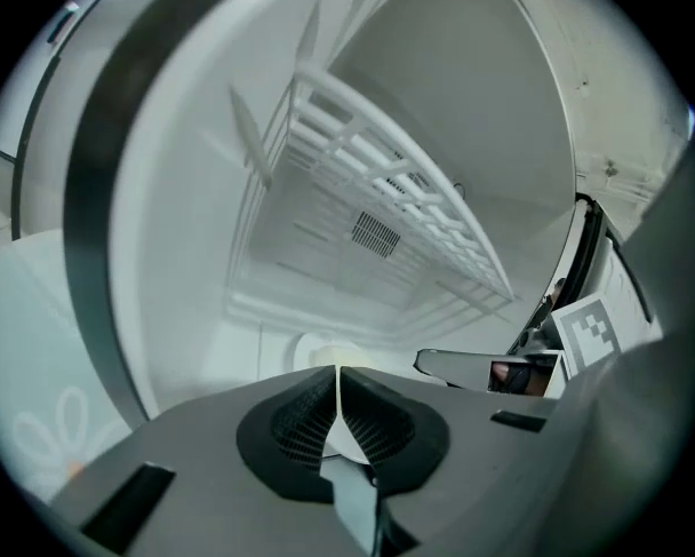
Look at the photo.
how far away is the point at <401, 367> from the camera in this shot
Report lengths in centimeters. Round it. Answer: Roughly 28 cm from the viewpoint.
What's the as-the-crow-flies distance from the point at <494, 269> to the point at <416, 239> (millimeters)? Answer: I'd say 168 mm.
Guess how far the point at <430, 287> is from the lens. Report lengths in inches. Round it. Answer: About 13 in from the camera.
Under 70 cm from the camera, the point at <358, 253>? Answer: yep
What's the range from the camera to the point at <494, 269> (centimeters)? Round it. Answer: Estimated at 14 cm.
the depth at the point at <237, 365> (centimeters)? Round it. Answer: Its depth is about 13 cm.
